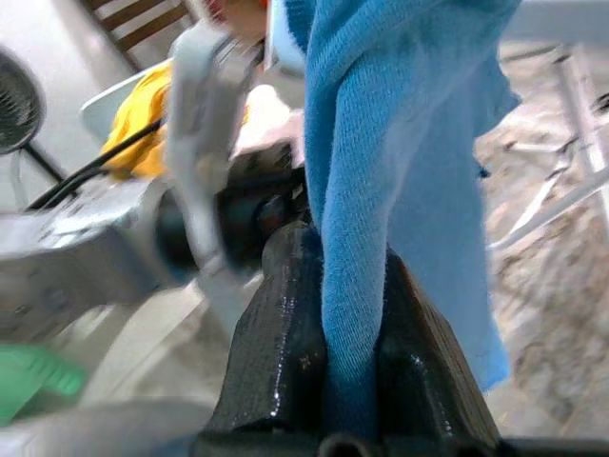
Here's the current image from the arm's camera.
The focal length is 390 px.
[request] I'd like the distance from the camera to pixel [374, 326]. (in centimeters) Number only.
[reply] 6.2
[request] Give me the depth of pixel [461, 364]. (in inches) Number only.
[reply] 2.4
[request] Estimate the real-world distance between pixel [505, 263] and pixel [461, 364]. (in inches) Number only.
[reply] 40.7
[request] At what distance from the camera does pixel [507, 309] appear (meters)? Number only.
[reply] 0.907
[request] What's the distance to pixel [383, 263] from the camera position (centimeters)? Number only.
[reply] 6.4
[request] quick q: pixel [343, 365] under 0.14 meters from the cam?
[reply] Yep.
